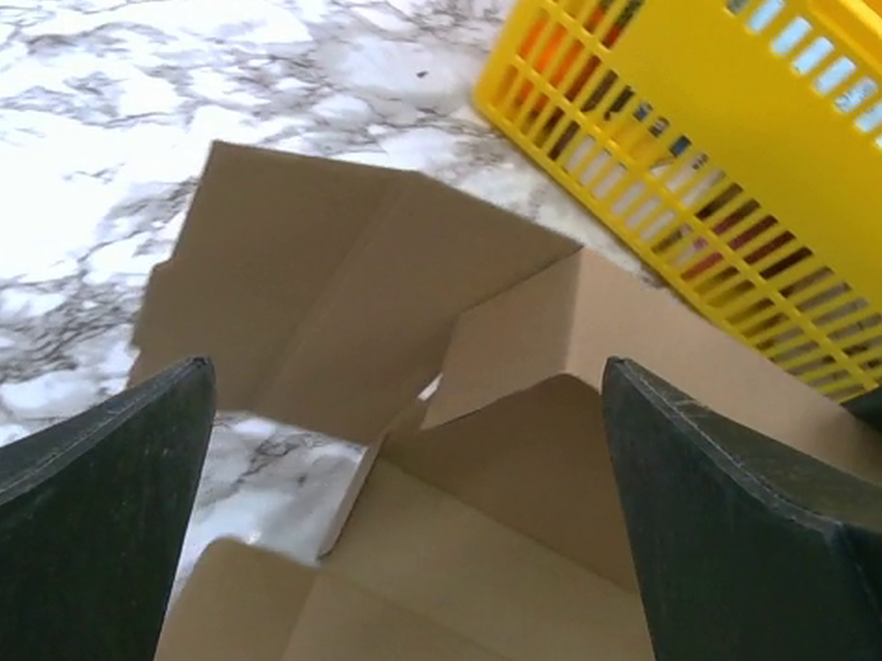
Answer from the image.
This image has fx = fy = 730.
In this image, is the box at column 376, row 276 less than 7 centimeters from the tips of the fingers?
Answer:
No
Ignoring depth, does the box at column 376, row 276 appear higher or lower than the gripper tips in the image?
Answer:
Higher
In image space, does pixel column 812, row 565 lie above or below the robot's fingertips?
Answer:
Below
